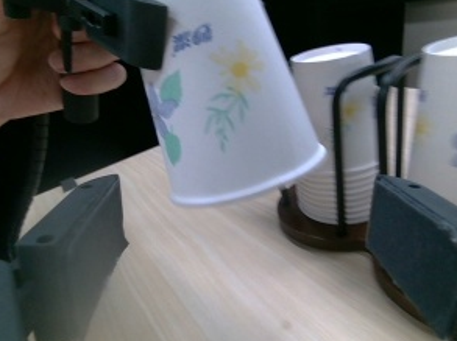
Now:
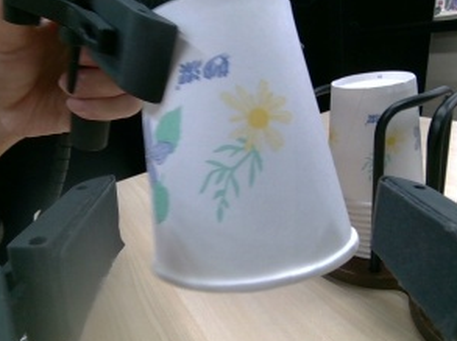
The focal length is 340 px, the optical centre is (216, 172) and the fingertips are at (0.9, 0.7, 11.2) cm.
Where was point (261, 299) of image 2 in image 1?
[236, 269]
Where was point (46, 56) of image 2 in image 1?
[22, 40]
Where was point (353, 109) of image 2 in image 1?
[312, 82]
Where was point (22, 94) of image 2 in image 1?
[4, 77]
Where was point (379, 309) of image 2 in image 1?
[346, 269]
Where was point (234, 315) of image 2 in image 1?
[212, 286]
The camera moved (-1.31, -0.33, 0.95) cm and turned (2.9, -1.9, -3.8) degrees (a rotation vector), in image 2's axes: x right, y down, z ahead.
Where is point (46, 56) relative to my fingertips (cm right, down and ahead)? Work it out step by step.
Match in image 1: (22, 40)
Lens distortion: small
With the camera's turn undone = (22, 40) rotated by (-2.9, 1.9, 3.8) degrees = (48, 50)
Shift in y = 50 - 56 = -6 px, too small to triangulate
Estimated depth ~ 19.6 cm
Right of the camera = (x - centre x) * depth / focal length = (46 - 216) * 19.6 / 340 = -9.8 cm
Down from the camera = (y - centre y) * depth / focal length = (56 - 172) * 19.6 / 340 = -6.7 cm
Offset = (right, down, depth) - fingertips = (-9.8, -6.7, 19.6) - (0.9, 0.7, 11.2) = (-10.7, -7.4, 8.4) cm
Between the fingers? no
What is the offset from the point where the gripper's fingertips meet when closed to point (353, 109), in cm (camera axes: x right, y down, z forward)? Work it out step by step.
Match in image 1: (312, 82)
Lens distortion: small
With the camera's turn undone = (312, 82) rotated by (-2.9, 1.9, 3.8) degrees = (328, 106)
Shift in x = 328 - 353 = -25 px
Pixels from centre = 328 - 216 = 112 px
Depth = (focal length * move right - pixels from centre * move ahead) / shift = (340 * (-1.31) - 112 * 0.95) / (-25) = (-445.4 - 106.4) / (-25) = -551.8 / (-25) = 22.1 cm
Right of the camera = (x - centre x) * depth / focal length = (353 - 216) * 22.1 / 340 = 8.9 cm
Down from the camera = (y - centre y) * depth / focal length = (109 - 172) * 22.1 / 340 = -4.1 cm
Offset = (right, down, depth) - fingertips = (8.9, -4.1, 22.1) - (0.9, 0.7, 11.2) = (8.0, -4.8, 10.9) cm
Between the fingers? no
